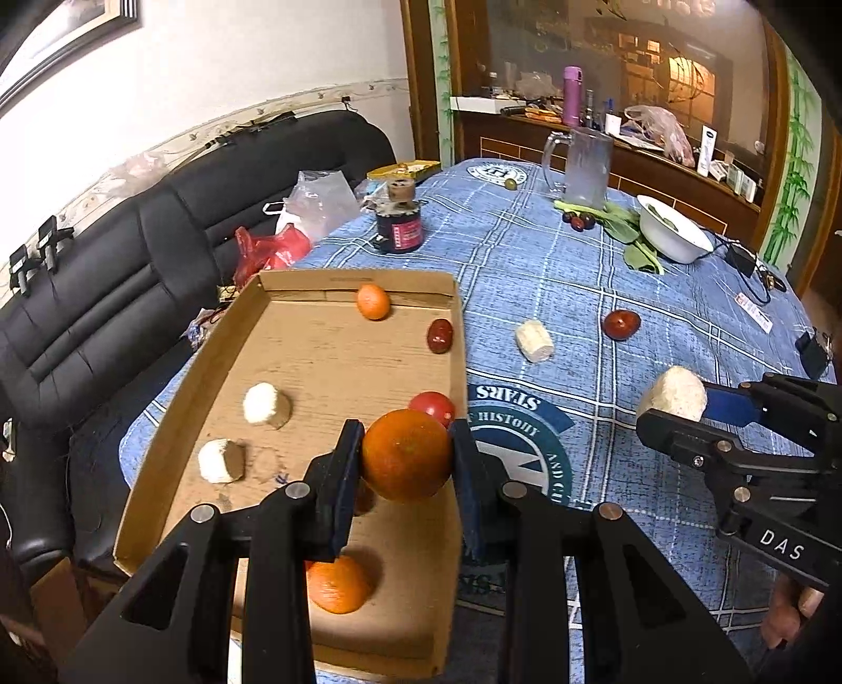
By the rule that equal-sized things look smaller with distance, which of two equal-sized objects at these positions would seem smallest, the red tomato at pixel <437, 404> or the large orange at pixel <408, 454>?
the red tomato
If pixel rows were numbered from the bottom of the photo upward, which of the smaller orange at pixel <372, 300> or the large orange at pixel <408, 454> would sit on a lower-numbered row?
the large orange
